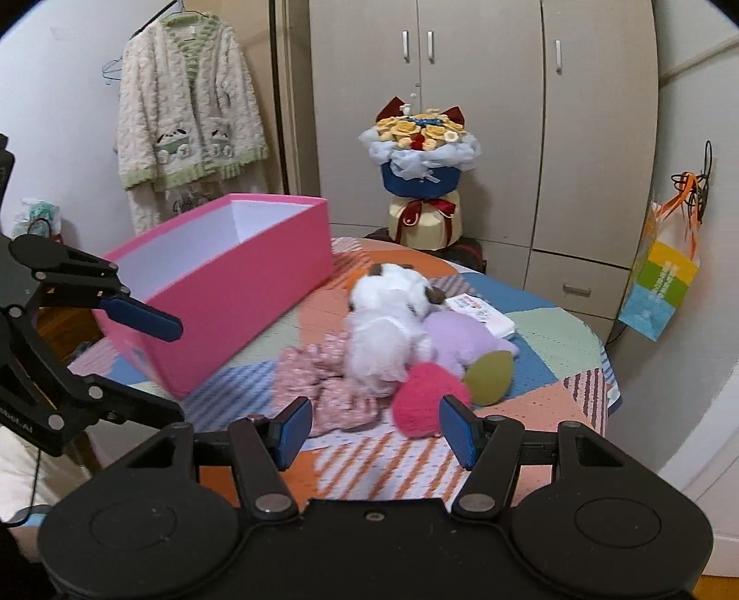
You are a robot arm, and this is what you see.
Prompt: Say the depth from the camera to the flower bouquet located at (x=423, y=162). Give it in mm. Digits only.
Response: 678

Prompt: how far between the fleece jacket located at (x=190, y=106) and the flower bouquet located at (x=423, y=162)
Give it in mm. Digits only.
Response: 813

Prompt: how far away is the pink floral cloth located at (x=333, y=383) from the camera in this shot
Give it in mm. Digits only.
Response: 283

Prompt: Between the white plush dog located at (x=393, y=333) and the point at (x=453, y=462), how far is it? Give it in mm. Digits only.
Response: 109

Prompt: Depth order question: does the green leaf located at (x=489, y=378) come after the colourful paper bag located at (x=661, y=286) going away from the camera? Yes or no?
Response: No.

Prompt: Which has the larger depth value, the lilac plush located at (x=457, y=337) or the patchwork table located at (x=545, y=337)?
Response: patchwork table

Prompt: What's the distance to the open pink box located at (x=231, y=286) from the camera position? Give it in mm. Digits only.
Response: 319

